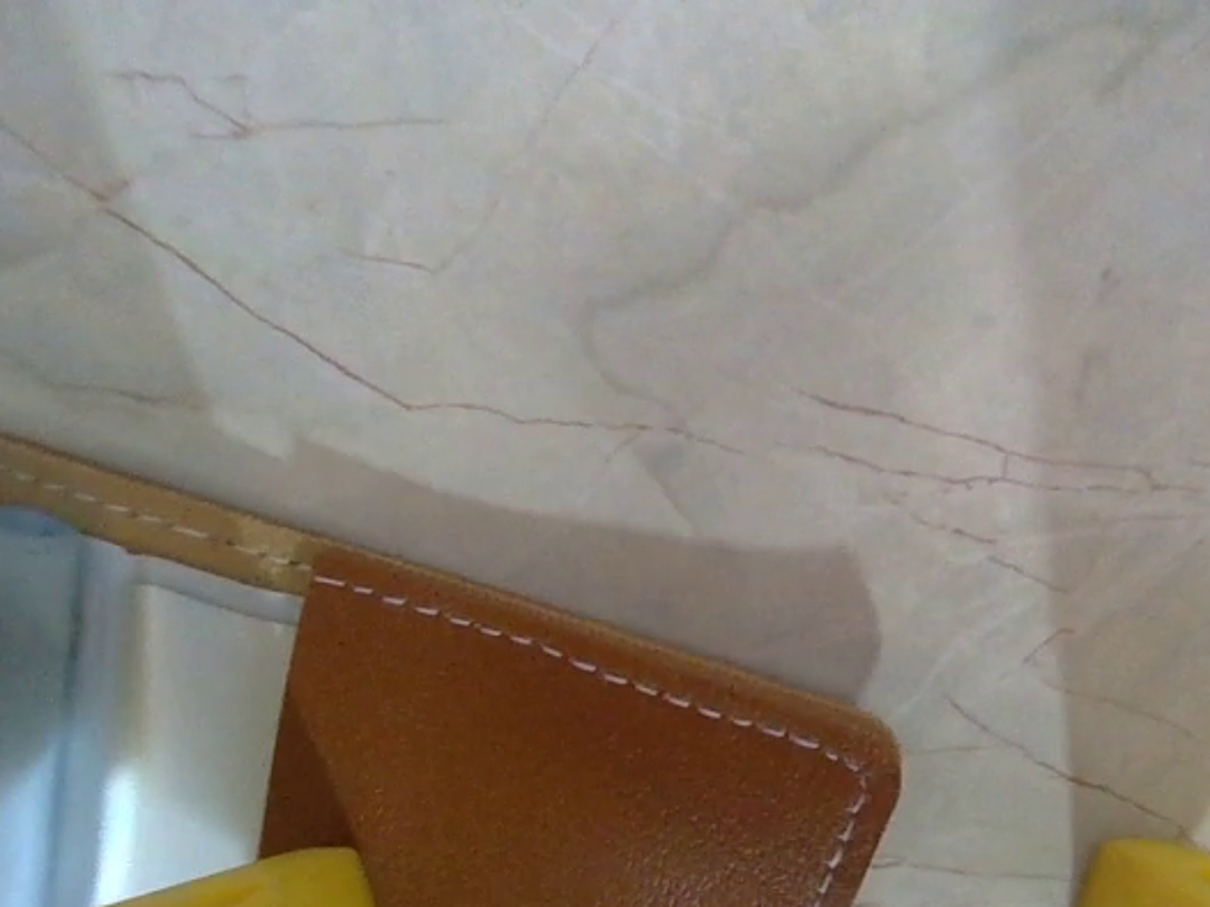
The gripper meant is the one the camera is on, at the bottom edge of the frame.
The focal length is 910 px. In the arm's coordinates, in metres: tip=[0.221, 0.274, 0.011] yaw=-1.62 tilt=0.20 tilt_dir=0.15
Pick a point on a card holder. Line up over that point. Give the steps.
Card holder: pixel (615, 832)
Spot straight below the gripper: (728, 890)
Offset right in the picture ≈ -0.011 m
Offset up in the picture ≈ 0.010 m
Picture right, in the arm's axes = (cos(yaw), sin(yaw)) = (cos(-1.62), sin(-1.62)) = (-0.049, -0.999)
Picture up, in the arm's axes = (-sin(yaw), cos(yaw)) = (0.999, -0.049)
Move = offset right * picture right + offset up * picture up = -0.011 * (-0.049, -0.999) + 0.010 * (0.999, -0.049) = (0.011, 0.010) m
New position = tip + move = (0.221, 0.274) + (0.011, 0.010) = (0.232, 0.284) m
Length of the move = sqrt(0.011^2 + 0.010^2) = 0.015 m
Lined up before the move (within 0.02 m)? 0.015 < 0.02, so yes
